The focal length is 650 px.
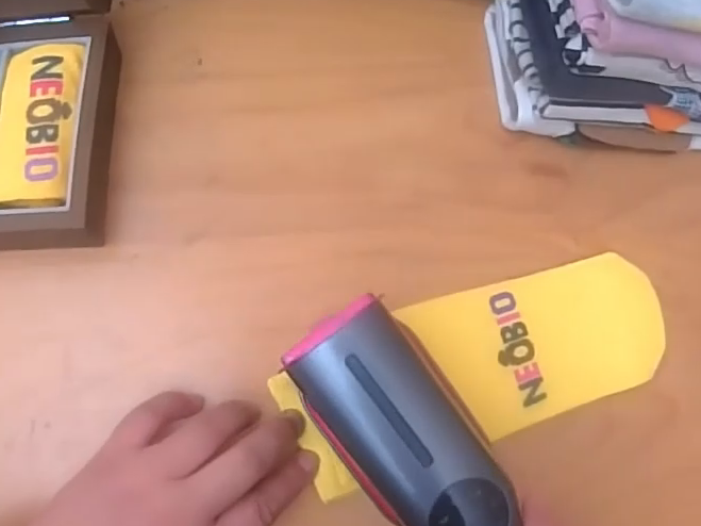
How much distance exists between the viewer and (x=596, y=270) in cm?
38.0

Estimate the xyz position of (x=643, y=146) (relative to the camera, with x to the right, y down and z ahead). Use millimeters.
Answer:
(194, -83, 403)

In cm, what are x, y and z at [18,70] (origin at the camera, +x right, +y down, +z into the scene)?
(-18.2, -11.0, 31.6)

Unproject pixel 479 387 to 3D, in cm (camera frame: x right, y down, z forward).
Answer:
(7.2, 6.9, 35.7)

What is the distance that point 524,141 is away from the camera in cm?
39.3

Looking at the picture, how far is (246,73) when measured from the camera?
37.9cm

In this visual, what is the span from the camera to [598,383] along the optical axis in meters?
0.364

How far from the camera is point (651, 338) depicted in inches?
14.80

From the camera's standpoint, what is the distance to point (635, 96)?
350 millimetres

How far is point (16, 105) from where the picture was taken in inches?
12.23

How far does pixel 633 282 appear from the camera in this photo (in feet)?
1.256

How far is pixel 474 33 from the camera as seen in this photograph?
0.410 m
